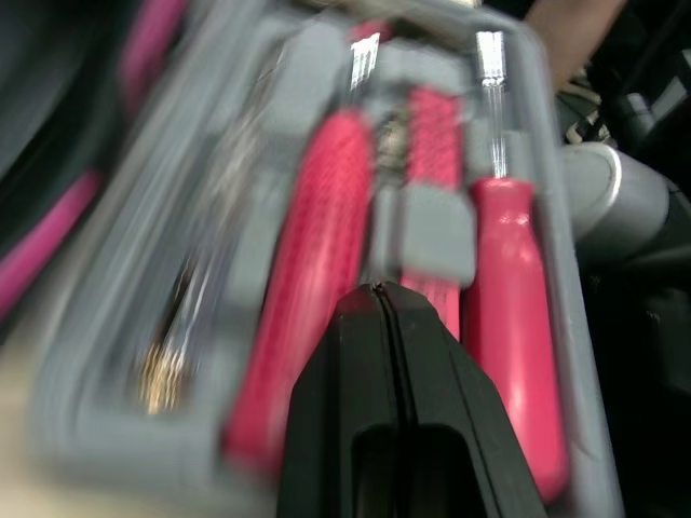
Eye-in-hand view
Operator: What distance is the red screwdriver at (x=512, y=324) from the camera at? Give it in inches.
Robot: ~4.2 in.
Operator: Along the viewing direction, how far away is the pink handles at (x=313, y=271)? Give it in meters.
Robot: ~0.102 m.
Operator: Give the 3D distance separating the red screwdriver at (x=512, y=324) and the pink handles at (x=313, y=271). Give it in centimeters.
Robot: ~5.2 cm.
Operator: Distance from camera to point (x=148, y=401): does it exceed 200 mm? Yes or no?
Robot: No.
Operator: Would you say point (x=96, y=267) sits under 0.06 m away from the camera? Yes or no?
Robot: No.
